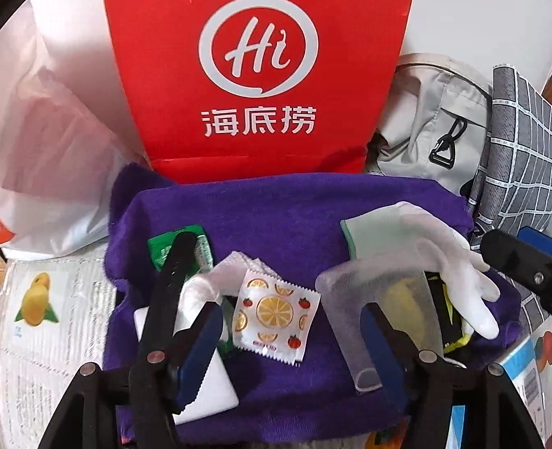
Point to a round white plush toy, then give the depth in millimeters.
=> I don't see a round white plush toy.
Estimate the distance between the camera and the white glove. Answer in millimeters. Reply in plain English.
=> The camera is separated from the white glove by 143 millimetres.
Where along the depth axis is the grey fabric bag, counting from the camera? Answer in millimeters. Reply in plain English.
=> The estimated depth of the grey fabric bag from the camera is 223 millimetres.
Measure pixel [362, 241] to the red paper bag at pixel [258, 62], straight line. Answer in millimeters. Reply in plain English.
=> Pixel [362, 241] and the red paper bag at pixel [258, 62] sit about 172 millimetres from each other.
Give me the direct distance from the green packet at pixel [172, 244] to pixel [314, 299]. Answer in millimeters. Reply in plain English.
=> distance from the green packet at pixel [172, 244] to pixel [314, 299] is roughly 131 millimetres
